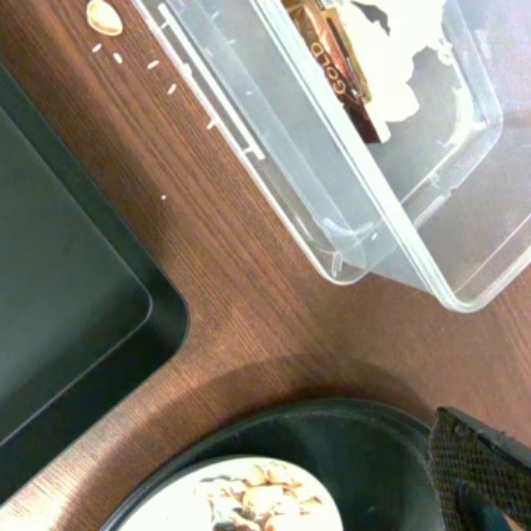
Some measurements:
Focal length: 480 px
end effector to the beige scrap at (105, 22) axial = 21.7 cm.
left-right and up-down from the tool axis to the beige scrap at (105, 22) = 5.1 cm left; 7.7 cm up.
